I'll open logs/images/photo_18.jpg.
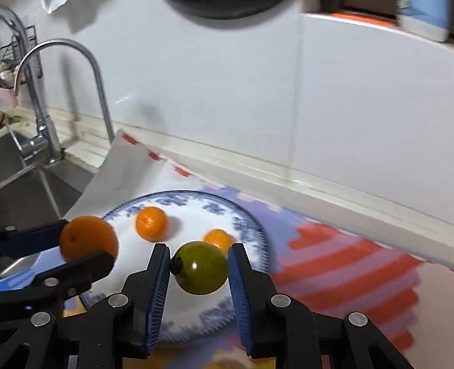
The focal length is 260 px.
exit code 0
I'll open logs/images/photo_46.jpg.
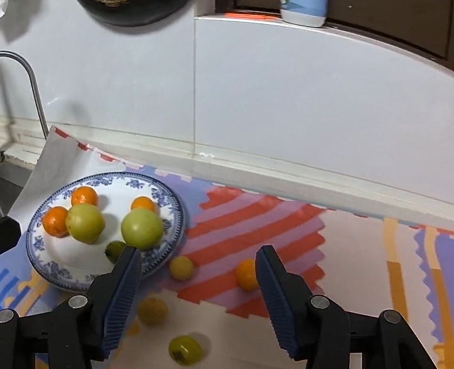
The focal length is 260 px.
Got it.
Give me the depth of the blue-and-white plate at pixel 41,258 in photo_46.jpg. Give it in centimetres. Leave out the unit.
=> 24.9
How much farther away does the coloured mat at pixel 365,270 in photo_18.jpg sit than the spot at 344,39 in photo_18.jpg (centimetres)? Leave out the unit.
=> 5.4
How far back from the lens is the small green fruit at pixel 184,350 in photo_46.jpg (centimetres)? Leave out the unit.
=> 18.5
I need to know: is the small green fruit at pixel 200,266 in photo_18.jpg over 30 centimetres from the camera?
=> nope
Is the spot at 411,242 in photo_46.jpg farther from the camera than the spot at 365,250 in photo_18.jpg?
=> yep
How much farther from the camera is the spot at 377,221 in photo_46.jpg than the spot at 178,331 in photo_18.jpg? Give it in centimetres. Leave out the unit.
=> 14.5
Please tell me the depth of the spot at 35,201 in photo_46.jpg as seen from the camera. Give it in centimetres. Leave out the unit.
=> 32.6
